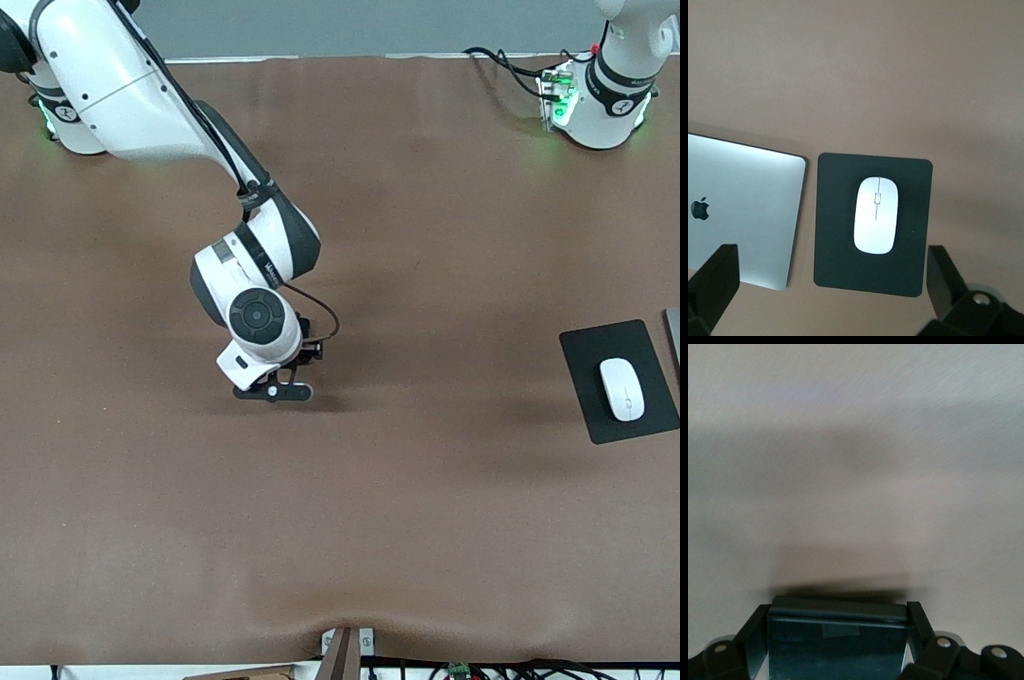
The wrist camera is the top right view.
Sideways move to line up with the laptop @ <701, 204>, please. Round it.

9 in left

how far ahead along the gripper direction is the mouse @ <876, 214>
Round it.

11 in

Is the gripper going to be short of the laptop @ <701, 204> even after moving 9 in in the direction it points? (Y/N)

Y

